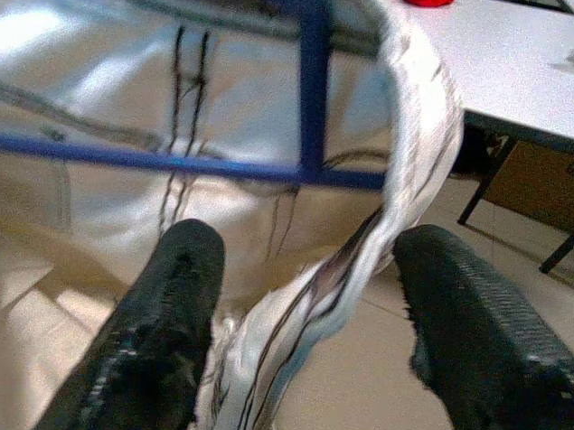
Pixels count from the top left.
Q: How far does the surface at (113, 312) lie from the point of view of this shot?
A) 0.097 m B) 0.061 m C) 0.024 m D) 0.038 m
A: B)
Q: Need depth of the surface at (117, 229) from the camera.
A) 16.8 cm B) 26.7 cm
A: A)
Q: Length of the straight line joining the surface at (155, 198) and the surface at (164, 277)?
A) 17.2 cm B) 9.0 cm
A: B)
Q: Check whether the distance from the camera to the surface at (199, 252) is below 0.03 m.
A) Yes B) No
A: B)
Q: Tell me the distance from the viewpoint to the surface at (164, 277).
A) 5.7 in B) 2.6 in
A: B)
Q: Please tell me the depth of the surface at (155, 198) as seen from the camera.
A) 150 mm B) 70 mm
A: A)
